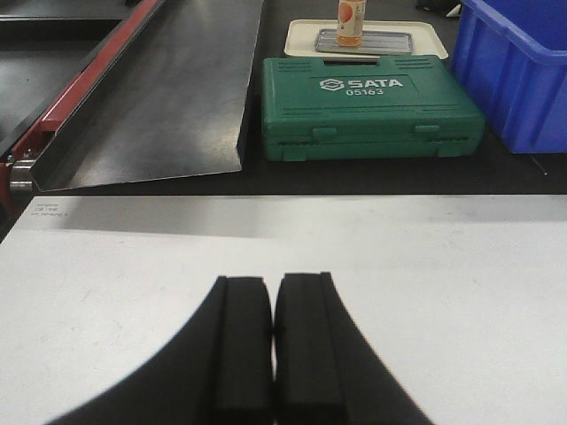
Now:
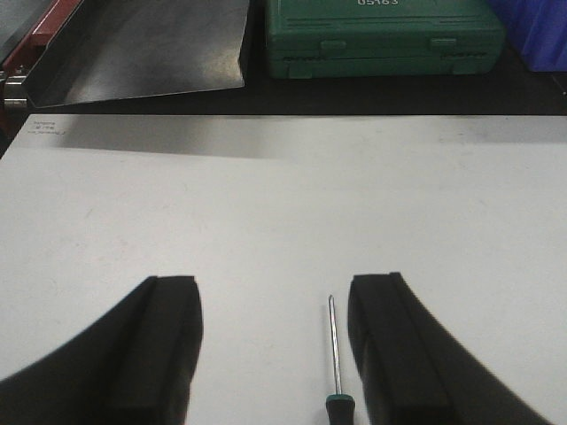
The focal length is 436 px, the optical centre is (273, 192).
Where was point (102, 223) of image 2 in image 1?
[98, 306]
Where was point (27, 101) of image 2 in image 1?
[32, 184]
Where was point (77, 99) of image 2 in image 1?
[82, 183]
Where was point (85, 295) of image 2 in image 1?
[78, 382]
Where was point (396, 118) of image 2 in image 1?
[387, 197]
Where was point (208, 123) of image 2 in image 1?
[206, 203]
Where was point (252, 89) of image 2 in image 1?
[249, 171]
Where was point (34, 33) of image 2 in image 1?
[43, 119]
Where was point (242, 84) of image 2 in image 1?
[239, 168]
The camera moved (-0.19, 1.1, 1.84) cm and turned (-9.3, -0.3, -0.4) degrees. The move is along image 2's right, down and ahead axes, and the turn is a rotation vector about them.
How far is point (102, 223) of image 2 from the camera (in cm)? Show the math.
In image 1: (98, 306)
Lens distortion: small
Corrected for the turn = (98, 306) rotated by (9.3, 0.3, 0.4) degrees = (105, 232)
Shift in y = 232 - 223 = 9 px, too small to triangulate
Depth ≈ 53.9 cm
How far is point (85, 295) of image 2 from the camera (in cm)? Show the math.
In image 1: (78, 382)
Lens distortion: small
Corrected for the turn = (78, 382) rotated by (9.3, 0.3, 0.4) degrees = (90, 301)
Shift in y = 301 - 295 = 6 px, too small to triangulate
Depth ≈ 47.3 cm
